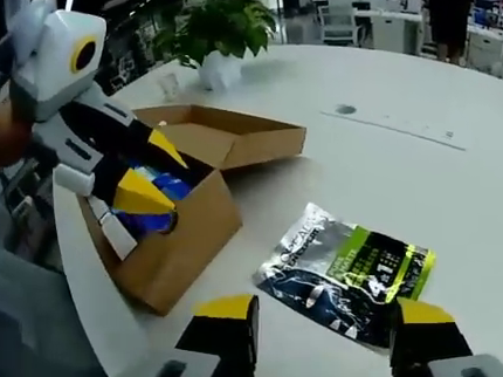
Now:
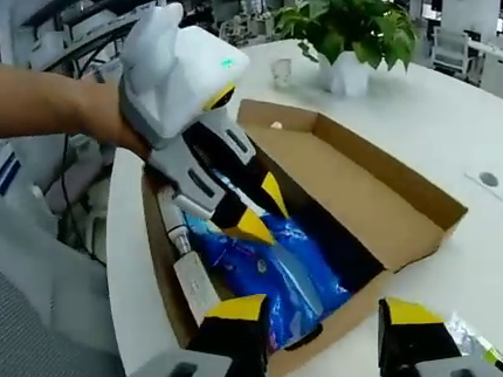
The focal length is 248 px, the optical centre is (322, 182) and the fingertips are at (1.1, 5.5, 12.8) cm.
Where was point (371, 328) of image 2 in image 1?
[242, 236]
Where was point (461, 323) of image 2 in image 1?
[320, 212]
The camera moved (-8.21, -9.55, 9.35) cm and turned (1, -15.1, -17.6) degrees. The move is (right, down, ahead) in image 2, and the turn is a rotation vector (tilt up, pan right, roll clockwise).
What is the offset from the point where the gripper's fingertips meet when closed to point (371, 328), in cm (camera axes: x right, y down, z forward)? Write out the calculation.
Same point in image 1: (242, 236)
Lens distortion: too large to triangulate
Depth ≈ 20.9 cm
Right of the camera ≈ 4.7 cm
Down from the camera ≈ 14.2 cm
From the fingertips = (right, down, depth) − fingertips = (4.7, 14.2, 20.9) − (1.1, 5.5, 12.8) = (3.6, 8.7, 8.1) cm
Between the fingers? no
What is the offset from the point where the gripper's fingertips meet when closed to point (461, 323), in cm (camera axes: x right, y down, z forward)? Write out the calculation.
Same point in image 1: (320, 212)
Lens distortion: too large to triangulate
Depth ≈ 19.9 cm
Right of the camera ≈ 14.5 cm
Down from the camera ≈ 14.7 cm
From the fingertips = (right, down, depth) − fingertips = (14.5, 14.7, 19.9) − (1.1, 5.5, 12.8) = (13.4, 9.2, 7.1) cm
Between the fingers? no
